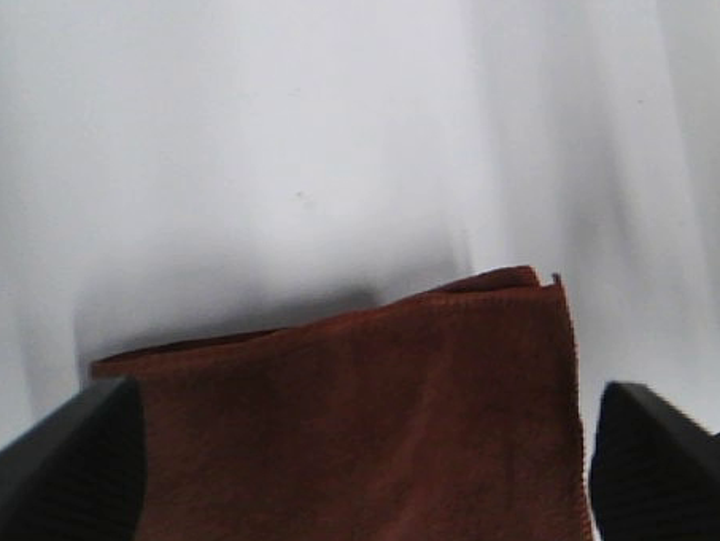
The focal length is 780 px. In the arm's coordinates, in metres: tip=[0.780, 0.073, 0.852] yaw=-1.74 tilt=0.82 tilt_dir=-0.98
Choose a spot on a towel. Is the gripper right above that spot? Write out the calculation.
Towel: at (364, 473)
Where the gripper would land: (85, 400)
Offset right in the picture: about 0.087 m
Offset up in the picture: about -0.025 m
Picture right, in the arm's axes = (cos(yaw), sin(yaw)) = (cos(-1.74), sin(-1.74)) = (-0.168, -0.986)
Picture up, in the arm's axes = (-sin(yaw), cos(yaw)) = (0.986, -0.168)
Move = offset right * picture right + offset up * picture up = 0.087 * (-0.168, -0.986) + (-0.025) * (0.986, -0.168) = (-0.039, -0.082) m
New position = tip + move = (0.780, 0.073) + (-0.039, -0.082) = (0.741, -0.009) m
Length of the move = sqrt((-0.039)^2 + (-0.082)^2) = 0.091 m
Lined up (within 0.02 m)? 0.091 >= 0.02, so no
